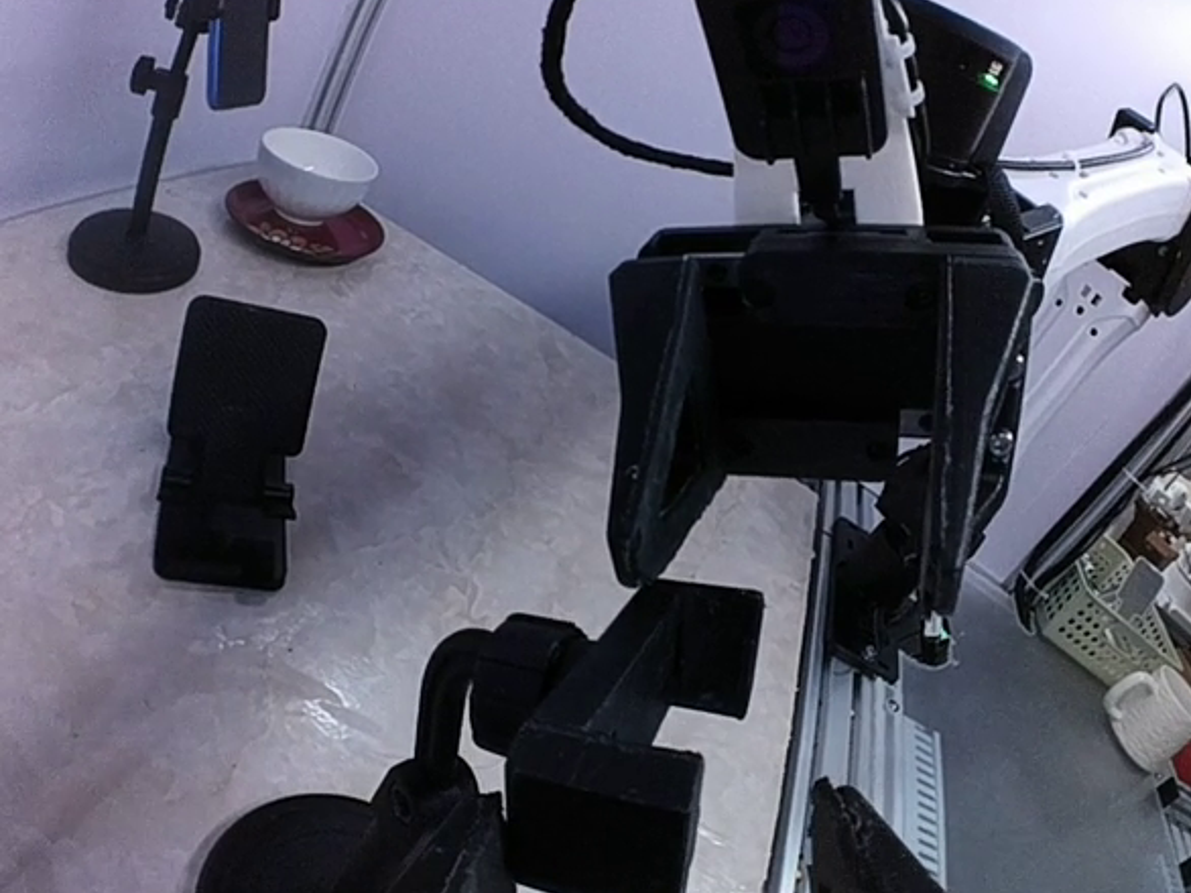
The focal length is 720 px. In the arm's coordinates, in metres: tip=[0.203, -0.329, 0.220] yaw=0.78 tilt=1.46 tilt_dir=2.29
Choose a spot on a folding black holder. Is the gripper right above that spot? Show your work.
Folding black holder: pixel (234, 446)
Where the gripper would land: below the picture
Error right in the picture ~ -0.144 m
Error up in the picture ~ 0.204 m
Picture right, in the arm's axes = (cos(yaw), sin(yaw)) = (cos(0.78), sin(0.78)) = (0.711, 0.703)
Picture up, in the arm's axes = (-sin(yaw), cos(yaw)) = (-0.703, 0.711)
Move = error right * picture right + error up * picture up = -0.144 * (0.711, 0.703) + 0.204 * (-0.703, 0.711) = (-0.246, 0.044) m
New position = tip + move = (0.203, -0.329) + (-0.246, 0.044) = (-0.043, -0.285) m
Distance to move = sqrt((-0.246)**2 + 0.044**2) = 0.250 m
Lined up (within 0.02 m)? 0.250 >= 0.02, so no
